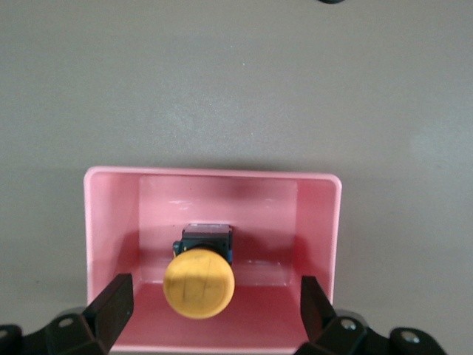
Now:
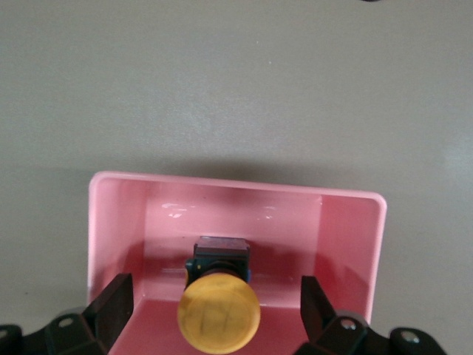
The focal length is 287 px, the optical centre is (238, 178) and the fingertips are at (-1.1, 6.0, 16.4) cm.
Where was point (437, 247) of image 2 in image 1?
[407, 225]
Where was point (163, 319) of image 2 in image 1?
[158, 298]
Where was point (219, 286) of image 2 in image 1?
[197, 259]
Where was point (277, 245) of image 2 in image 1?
[260, 229]
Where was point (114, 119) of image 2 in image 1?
[107, 122]
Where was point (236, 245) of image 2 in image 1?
[220, 230]
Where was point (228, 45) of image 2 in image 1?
[204, 51]
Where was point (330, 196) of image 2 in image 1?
[300, 180]
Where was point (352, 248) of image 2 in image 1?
[319, 226]
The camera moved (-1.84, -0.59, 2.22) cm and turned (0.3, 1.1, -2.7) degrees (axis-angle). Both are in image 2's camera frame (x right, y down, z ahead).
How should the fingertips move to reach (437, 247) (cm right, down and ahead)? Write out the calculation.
Match in image 1: (407, 225)
Lens distortion: small
Corrected for the turn = (407, 225) rotated by (-0.3, -1.1, 2.7) degrees = (397, 234)
Disparity in x = 397 - 437 = -40 px
Pixels from centre = 397 - 238 = 159 px
Depth = (focal length * move right - pixels from centre * move ahead) / disparity = (287 * (-1.84) - 159 * 2.22) / (-40) = (-528.08 - 352.98) / (-40) = -881.06 / (-40) = 22.0 cm
Right of the camera = (x - centre x) * depth / focal length = (437 - 238) * 22.0 / 287 = 15.3 cm
Down from the camera = (y - centre y) * depth / focal length = (247 - 178) * 22.0 / 287 = 5.3 cm
From the fingertips = (right, down, depth) - fingertips = (15.3, 5.3, 22.0) - (-1.1, 6.0, 16.4) = (16.4, -0.7, 5.6) cm
Between the fingers? no
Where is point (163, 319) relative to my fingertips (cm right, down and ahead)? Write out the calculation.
Match in image 1: (158, 298)
Lens distortion: small
Corrected for the turn = (158, 298) rotated by (-0.3, -1.1, 2.7) degrees = (146, 296)
Disparity in y = 296 - 319 = -23 px
Pixels from centre = 296 - 178 = 118 px
Depth = (focal length * move down - pixels from centre * move ahead) / disparity = (287 * (-0.59) - 118 * 2.22) / (-23) = (-169.33 - 261.96) / (-23) = -431.29 / (-23) = 18.8 cm
Right of the camera = (x - centre x) * depth / focal length = (163 - 238) * 18.8 / 287 = -4.9 cm
Down from the camera = (y - centre y) * depth / focal length = (319 - 178) * 18.8 / 287 = 9.2 cm
From the fingertips = (right, down, depth) - fingertips = (-4.9, 9.2, 18.8) - (-1.1, 6.0, 16.4) = (-3.8, 3.2, 2.4) cm
Between the fingers? no
